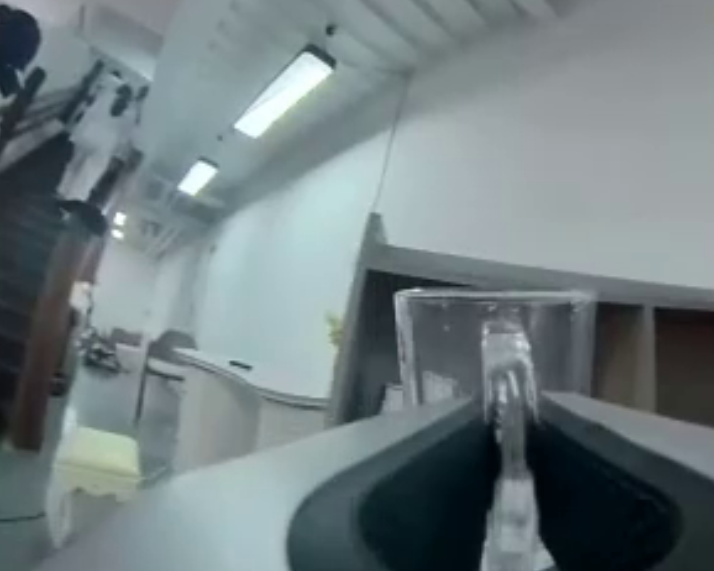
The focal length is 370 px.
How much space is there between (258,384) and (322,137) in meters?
2.142

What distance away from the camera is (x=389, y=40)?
1961mm

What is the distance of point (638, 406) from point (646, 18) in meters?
1.426

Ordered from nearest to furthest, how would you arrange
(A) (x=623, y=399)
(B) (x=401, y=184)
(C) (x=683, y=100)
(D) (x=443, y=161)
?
(A) (x=623, y=399), (C) (x=683, y=100), (D) (x=443, y=161), (B) (x=401, y=184)

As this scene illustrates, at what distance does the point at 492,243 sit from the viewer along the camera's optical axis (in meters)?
1.242

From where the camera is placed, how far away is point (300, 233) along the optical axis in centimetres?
266.9

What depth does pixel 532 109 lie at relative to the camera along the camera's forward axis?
48.43 inches

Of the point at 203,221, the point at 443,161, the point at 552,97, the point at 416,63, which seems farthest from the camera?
the point at 203,221

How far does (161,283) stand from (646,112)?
6177 millimetres

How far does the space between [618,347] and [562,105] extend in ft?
3.725

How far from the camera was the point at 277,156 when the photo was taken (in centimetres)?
377.2

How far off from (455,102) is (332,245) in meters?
1.062

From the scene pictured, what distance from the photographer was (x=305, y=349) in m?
2.188

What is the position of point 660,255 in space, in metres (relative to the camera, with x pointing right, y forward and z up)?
(0.755, 0.733, 0.051)

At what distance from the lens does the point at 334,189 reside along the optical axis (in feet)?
8.022

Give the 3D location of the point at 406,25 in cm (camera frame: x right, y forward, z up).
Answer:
(18.0, 182.0, 144.8)

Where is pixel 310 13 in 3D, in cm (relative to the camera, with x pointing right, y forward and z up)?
(-38.4, 192.8, 153.2)

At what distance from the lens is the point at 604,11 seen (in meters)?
1.017

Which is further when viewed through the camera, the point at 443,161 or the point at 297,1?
the point at 297,1

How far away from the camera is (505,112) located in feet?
4.450

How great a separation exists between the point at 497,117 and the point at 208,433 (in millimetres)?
1803

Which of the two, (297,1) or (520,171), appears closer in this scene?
(520,171)
